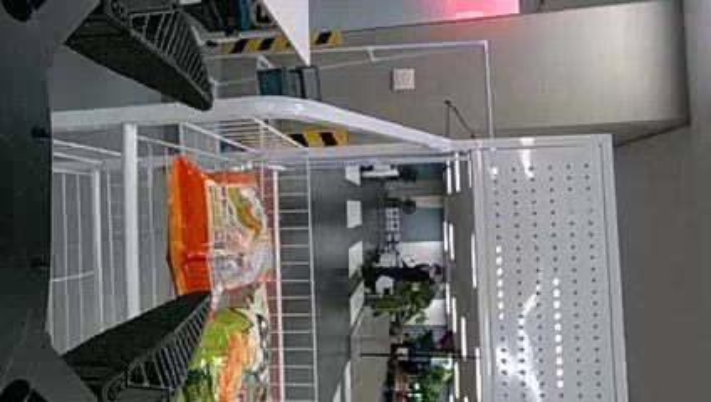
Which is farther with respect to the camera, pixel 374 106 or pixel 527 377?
pixel 374 106

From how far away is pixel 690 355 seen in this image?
196.8 cm

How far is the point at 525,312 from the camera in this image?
20.60 inches

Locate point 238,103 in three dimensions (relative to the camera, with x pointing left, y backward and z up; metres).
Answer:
(0.100, -0.309, 0.083)

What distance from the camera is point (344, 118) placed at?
0.36m

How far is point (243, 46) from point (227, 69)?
27.6 centimetres

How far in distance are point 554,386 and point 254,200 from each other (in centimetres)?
49.8

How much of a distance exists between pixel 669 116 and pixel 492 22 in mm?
1074

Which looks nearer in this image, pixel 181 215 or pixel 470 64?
pixel 181 215

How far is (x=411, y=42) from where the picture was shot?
7.116 feet

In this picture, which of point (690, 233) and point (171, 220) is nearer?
point (171, 220)

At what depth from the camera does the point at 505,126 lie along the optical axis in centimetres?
205.9

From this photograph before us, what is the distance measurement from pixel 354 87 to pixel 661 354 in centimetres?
247.3

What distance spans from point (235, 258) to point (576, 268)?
464mm

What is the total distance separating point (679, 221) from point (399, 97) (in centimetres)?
171.4

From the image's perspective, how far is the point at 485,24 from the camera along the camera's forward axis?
2.10m

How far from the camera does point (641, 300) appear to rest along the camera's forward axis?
2369 mm

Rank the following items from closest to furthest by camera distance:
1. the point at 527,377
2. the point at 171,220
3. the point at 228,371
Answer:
the point at 171,220 < the point at 228,371 < the point at 527,377

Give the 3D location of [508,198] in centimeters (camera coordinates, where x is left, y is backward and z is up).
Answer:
(-22.2, -52.4, 0.1)

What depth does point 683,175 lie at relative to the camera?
6.465ft

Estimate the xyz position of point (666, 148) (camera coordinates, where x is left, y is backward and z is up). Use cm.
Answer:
(-180.5, -208.7, 29.9)

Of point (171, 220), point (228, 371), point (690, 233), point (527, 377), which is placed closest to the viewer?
point (171, 220)

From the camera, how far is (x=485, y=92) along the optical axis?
6.830 feet
